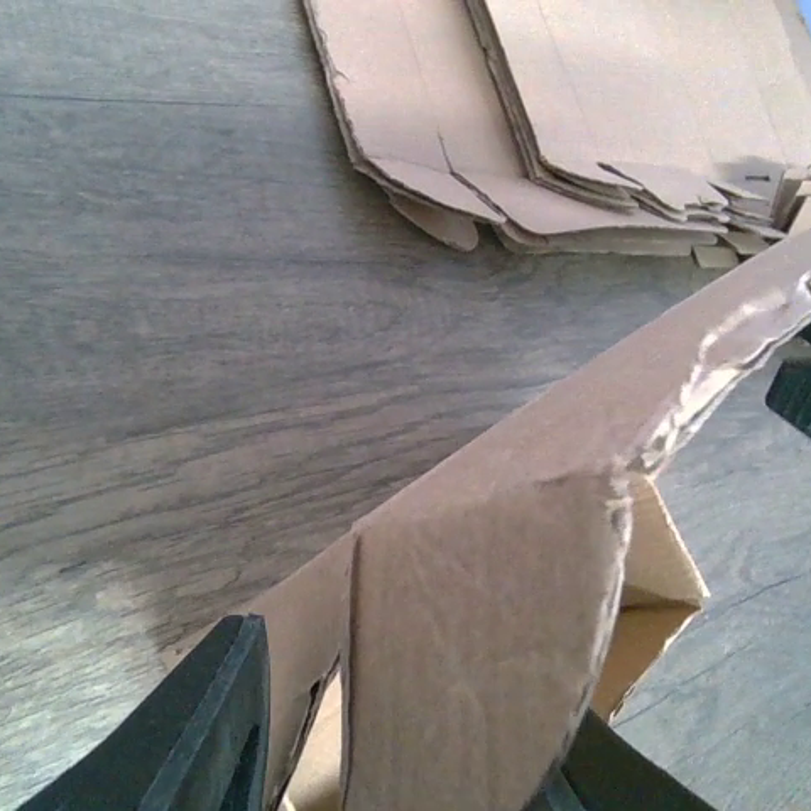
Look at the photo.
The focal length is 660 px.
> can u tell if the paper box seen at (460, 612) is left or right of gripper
right
